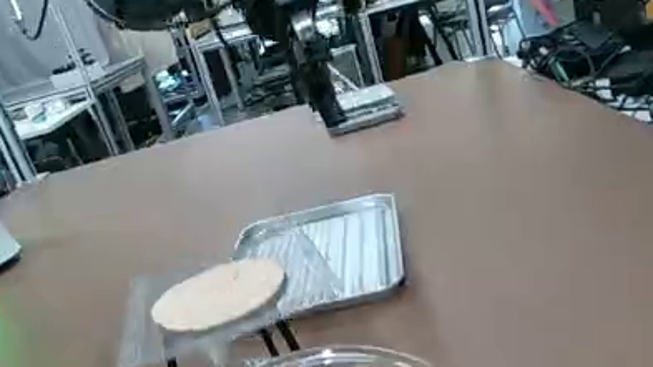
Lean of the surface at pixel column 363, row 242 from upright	88°
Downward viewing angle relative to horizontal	17°
